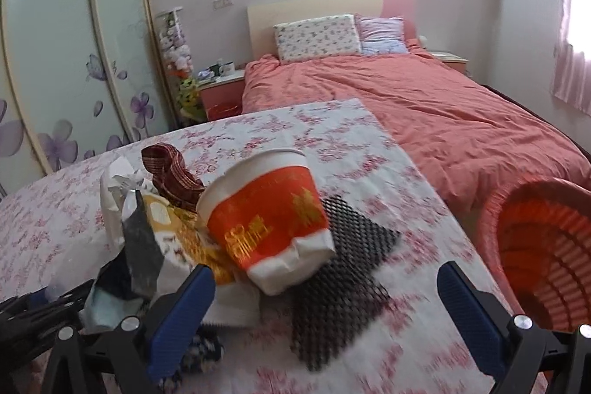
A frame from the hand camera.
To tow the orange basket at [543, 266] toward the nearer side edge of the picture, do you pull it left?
no

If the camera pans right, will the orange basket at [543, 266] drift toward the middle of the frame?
yes

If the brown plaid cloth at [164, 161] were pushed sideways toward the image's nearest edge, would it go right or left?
left

